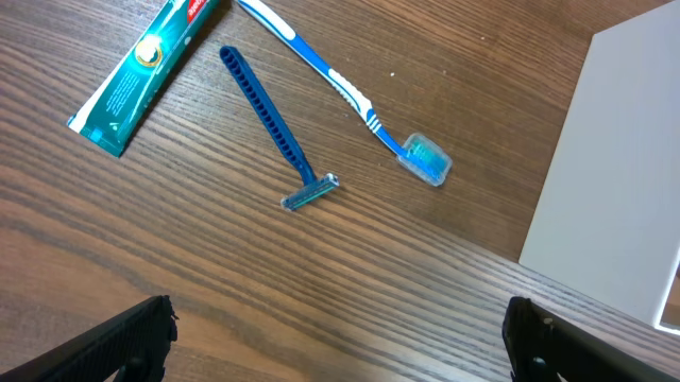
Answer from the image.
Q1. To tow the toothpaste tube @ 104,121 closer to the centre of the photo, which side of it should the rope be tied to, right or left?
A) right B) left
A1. A) right

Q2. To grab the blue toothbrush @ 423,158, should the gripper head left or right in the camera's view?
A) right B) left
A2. A) right

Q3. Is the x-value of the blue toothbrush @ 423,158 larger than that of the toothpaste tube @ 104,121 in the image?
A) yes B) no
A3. A) yes

